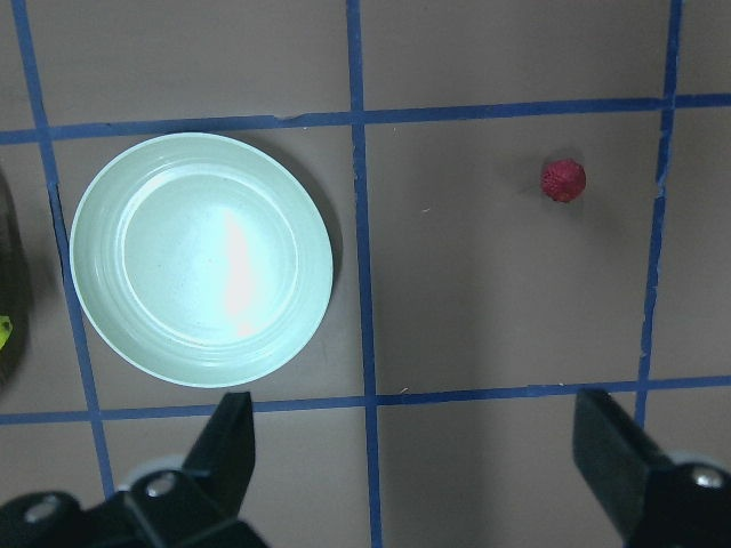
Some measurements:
camera to the spot at (688, 340) distance pls
Answer: about 18.3 in
Range to the spot at (70, 88)?
Answer: about 15.7 in
Depth to the spot at (311, 370), please.
Answer: about 18.2 in
